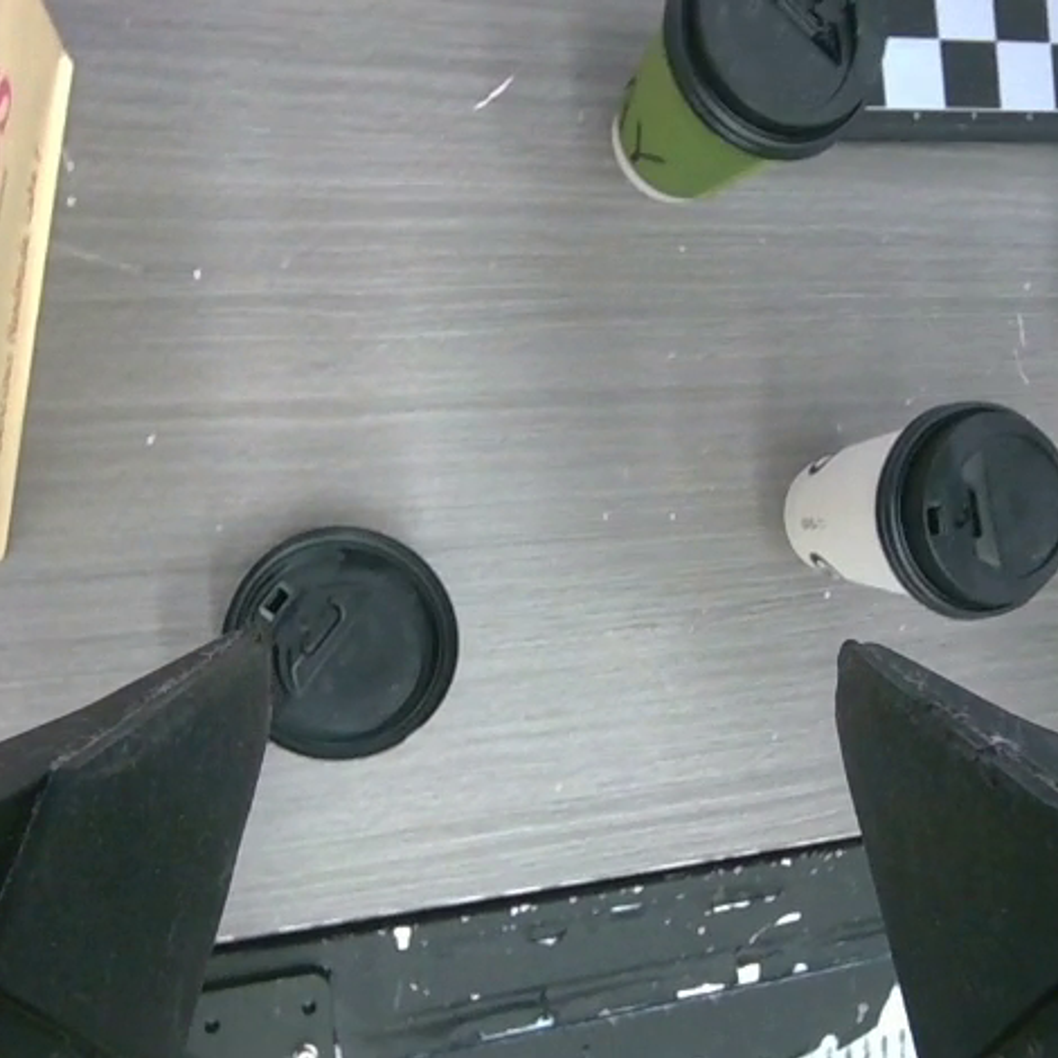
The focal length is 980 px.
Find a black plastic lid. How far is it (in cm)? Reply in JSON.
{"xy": [768, 57], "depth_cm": 36.1}
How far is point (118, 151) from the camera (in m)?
0.403
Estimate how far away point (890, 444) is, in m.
0.400
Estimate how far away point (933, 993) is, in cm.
11.2
